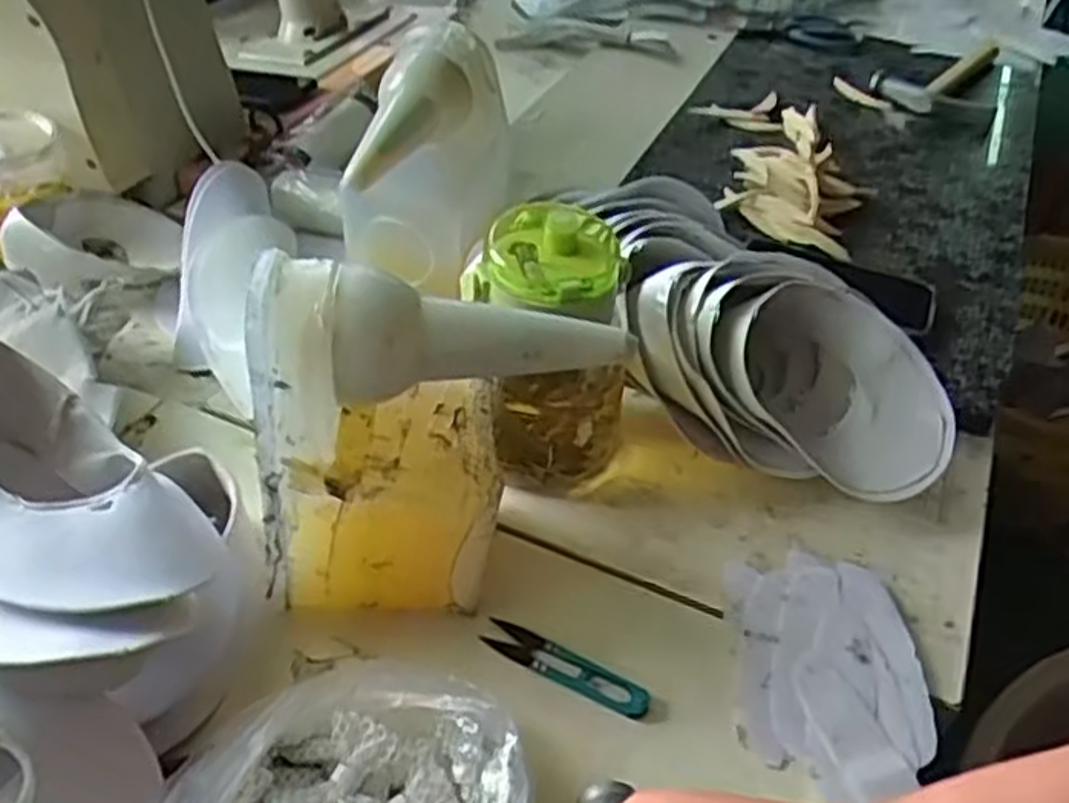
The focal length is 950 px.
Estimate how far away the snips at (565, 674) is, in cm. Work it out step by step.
Edge pixels: (480, 635), (645, 717)
Physical size ≈ 10.6 cm
Apparent size = √((645 - 480)² + (717 - 635)²) = 184 px
Depth = focal length · physical size / apparent size = 950 · 10.6 / 184 = 54.7 cm
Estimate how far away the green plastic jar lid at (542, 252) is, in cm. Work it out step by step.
Edge pixels: (460, 277), (621, 277)
Physical size ≈ 10.1 cm
Apparent size = 621 - 460 = 161 px
Depth = focal length · physical size / apparent size = 950 · 10.1 / 161 = 59.6 cm
